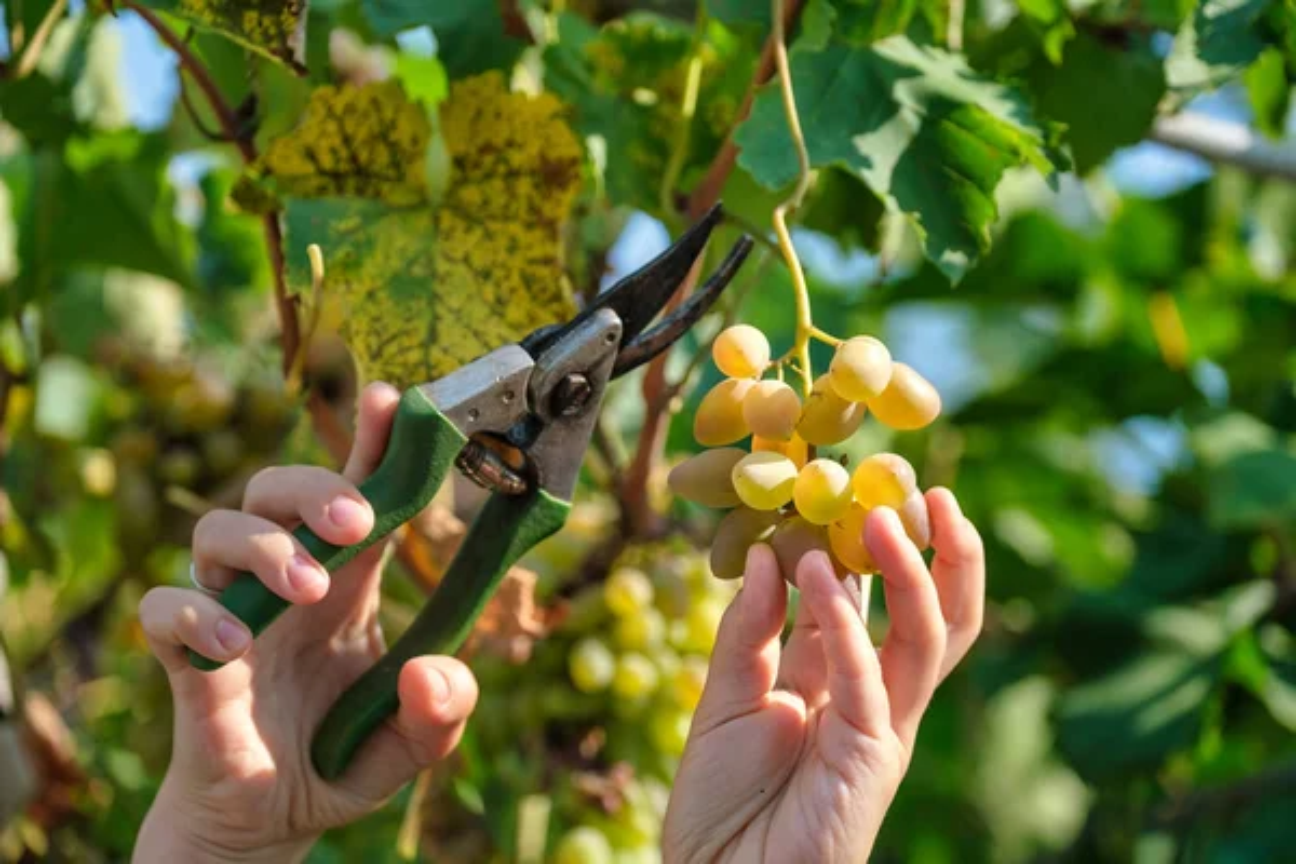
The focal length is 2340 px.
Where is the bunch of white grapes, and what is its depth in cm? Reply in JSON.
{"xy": [789, 459], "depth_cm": 67.2}
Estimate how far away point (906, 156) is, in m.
0.762
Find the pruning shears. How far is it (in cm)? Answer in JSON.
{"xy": [502, 456], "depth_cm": 71.7}
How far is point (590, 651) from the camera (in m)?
0.890
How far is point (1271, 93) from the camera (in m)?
0.927
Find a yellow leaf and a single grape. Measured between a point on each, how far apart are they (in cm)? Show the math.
Yellow leaf: at (454, 243), depth: about 78.7 cm
Single grape: at (906, 400), depth: about 65.7 cm
Difference in the image plane: about 14.8 cm
Depth difference = 78.7 - 65.7 = 13.0 cm
Distance = sqrt(difference in the image plane^2 + depth difference^2) = sqrt(14.8^2 + 13.0^2) = 19.7 cm
